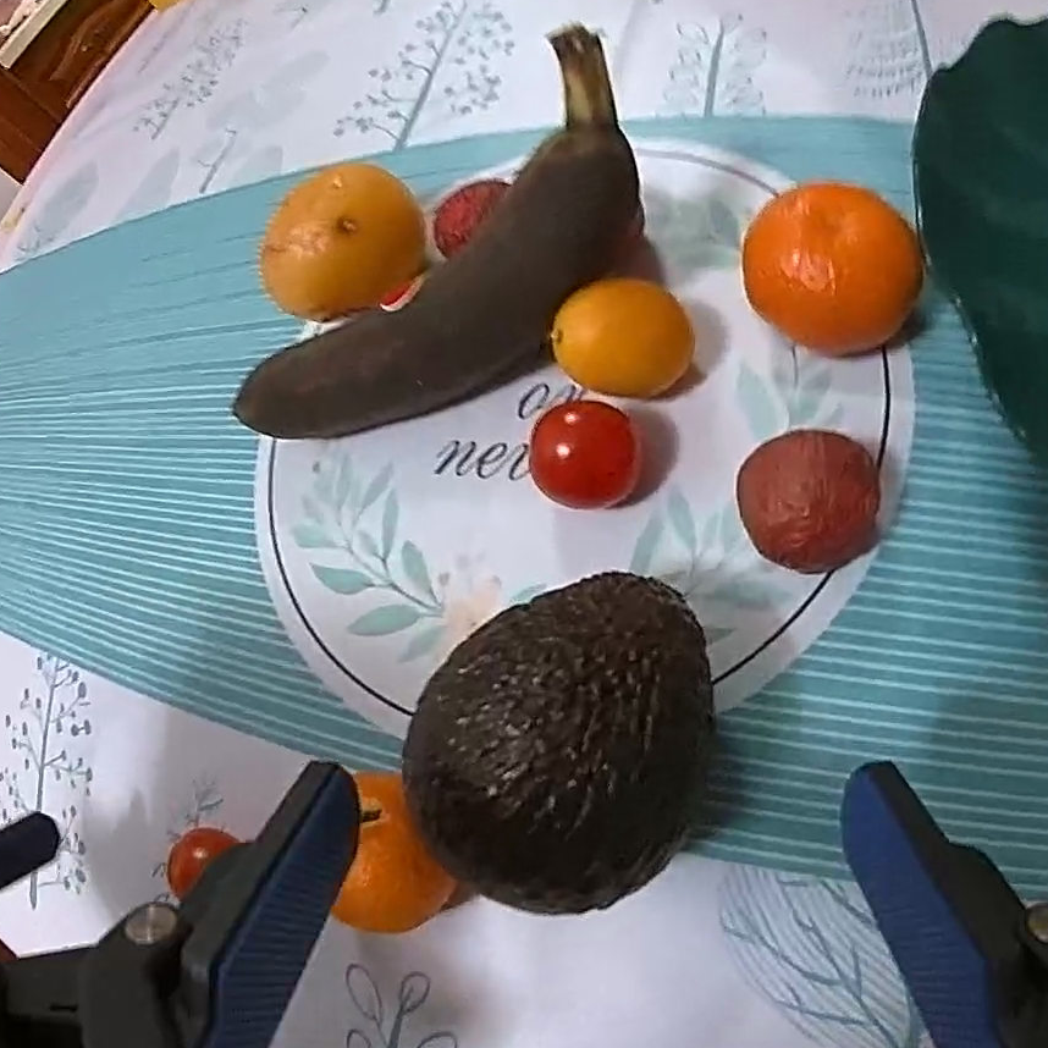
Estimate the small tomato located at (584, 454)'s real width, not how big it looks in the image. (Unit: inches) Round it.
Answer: Looks like 1 inch.
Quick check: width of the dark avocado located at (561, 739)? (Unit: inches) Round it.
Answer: About 2 inches, judging by the image.
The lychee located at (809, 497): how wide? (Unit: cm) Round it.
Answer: About 3 centimeters, judging by the image.
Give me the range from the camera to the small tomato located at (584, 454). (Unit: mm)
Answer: I'd estimate 173 millimeters.
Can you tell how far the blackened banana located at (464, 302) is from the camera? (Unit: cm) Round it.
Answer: About 18 centimeters from the camera.
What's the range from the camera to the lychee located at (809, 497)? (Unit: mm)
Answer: I'd estimate 148 millimeters.
